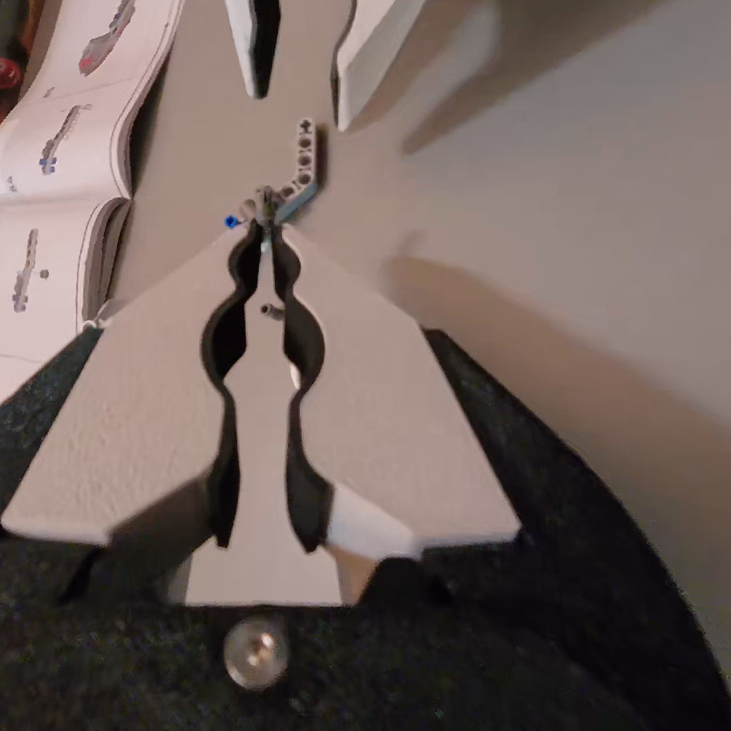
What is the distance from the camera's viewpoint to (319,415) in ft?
0.269

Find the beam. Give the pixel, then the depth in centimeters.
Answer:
(303,163), 20.3 centimeters

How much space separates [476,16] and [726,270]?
11.8cm

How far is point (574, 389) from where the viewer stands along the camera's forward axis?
16.2cm

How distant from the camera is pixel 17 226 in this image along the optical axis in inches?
10.08

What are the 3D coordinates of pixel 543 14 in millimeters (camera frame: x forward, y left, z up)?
(179, -58, 120)

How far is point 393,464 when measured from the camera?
0.077 m

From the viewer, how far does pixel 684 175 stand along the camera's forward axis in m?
0.159

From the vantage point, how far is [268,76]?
161mm

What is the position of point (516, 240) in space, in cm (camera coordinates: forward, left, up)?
(17.3, -4.4, 4.1)

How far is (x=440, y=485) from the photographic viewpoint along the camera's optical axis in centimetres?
7.6

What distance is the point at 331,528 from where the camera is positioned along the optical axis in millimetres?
75

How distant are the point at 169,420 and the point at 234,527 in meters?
0.126
